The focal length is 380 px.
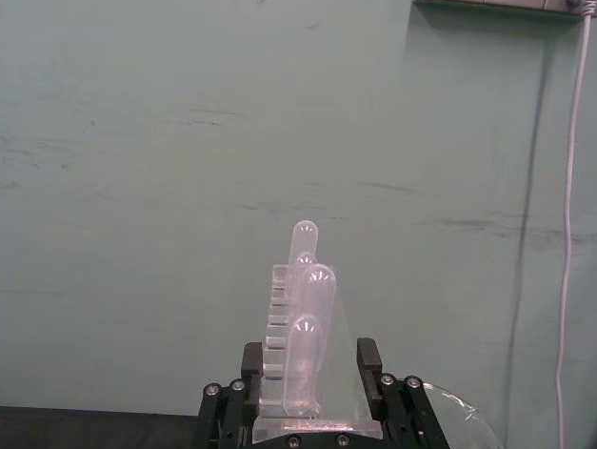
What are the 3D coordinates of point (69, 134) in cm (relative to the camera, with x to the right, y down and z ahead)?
(-33.8, -13.2, 54.5)

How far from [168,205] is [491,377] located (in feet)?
2.228

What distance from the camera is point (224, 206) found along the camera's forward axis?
1.926 feet

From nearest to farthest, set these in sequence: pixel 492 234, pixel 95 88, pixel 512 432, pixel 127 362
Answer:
pixel 95 88
pixel 492 234
pixel 127 362
pixel 512 432

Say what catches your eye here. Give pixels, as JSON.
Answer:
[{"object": "acrylic stand", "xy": [313, 293]}]

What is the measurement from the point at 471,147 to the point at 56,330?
0.762 metres

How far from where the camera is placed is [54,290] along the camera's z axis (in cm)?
62.2

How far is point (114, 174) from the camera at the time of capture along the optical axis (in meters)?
0.566

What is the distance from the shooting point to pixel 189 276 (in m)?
0.625

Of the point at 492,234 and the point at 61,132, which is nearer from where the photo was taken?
the point at 61,132

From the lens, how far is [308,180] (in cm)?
58.0

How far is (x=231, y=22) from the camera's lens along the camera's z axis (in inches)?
20.21

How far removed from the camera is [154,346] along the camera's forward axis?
66.8 cm

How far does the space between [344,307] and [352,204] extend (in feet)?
0.608

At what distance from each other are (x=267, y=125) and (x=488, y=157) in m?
0.352

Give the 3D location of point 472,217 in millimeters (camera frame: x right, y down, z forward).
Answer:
(288, -11, 620)

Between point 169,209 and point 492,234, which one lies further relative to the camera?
point 492,234

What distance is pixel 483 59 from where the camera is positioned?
21.78 inches
